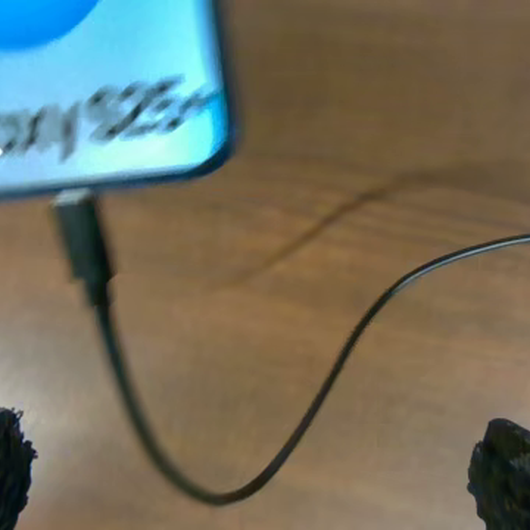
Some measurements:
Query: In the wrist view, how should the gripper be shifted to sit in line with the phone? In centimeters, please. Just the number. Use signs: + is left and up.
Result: [4.0, 6.2]
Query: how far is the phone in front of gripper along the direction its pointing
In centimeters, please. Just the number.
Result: 2.4
